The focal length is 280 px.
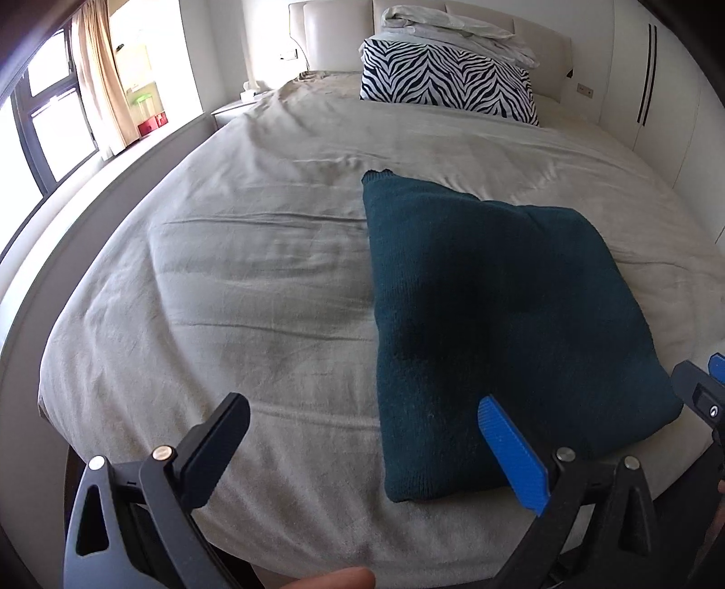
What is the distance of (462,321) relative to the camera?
15.7 centimetres

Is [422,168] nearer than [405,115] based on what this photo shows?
Yes

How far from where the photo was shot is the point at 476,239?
0.185 metres

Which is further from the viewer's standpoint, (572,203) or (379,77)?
(379,77)

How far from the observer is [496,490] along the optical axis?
0.416 feet

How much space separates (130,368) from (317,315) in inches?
7.04

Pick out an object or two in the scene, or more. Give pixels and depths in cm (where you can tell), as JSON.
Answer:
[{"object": "beige bed", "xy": [254, 281], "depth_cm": 22.8}, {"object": "pale folded blanket", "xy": [453, 30]}, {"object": "window", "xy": [49, 132]}, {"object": "dark teal knitted garment", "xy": [493, 317], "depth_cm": 16.2}, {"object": "zebra-striped pillow", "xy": [447, 81], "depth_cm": 59.9}]

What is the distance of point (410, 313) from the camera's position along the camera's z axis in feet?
0.505

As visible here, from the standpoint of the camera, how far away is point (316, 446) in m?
0.150

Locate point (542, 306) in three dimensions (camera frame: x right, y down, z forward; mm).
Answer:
(124, -5, 164)

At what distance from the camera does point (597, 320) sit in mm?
152

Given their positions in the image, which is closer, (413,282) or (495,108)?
(413,282)

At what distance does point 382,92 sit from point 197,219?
0.718 m

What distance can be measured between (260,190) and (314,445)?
0.305 metres

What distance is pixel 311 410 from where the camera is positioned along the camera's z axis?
16.4cm

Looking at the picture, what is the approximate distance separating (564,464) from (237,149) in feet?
1.953

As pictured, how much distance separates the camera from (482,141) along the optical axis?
1.393ft

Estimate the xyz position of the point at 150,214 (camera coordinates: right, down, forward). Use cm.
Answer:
(-33.8, -15.7, 32.7)
